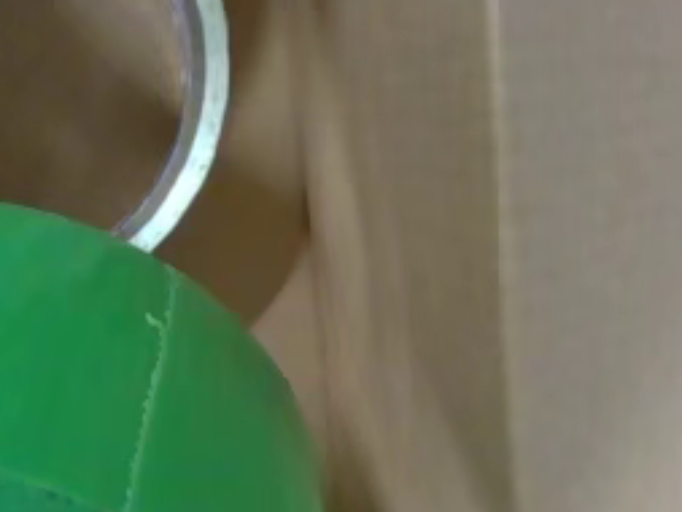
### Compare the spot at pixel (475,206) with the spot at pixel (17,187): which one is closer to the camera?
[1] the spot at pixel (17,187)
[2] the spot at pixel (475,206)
2

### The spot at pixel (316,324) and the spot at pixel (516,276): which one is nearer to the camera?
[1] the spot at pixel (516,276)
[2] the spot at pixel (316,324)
1

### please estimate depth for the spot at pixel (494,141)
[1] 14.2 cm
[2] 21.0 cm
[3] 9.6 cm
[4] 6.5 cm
3

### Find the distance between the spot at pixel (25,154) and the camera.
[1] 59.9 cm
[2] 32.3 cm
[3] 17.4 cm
3

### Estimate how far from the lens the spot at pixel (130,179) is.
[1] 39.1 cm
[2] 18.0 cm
2

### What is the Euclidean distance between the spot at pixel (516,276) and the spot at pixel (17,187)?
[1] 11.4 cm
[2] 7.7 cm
1

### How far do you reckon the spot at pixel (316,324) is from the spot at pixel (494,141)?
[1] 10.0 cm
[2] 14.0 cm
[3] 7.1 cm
1

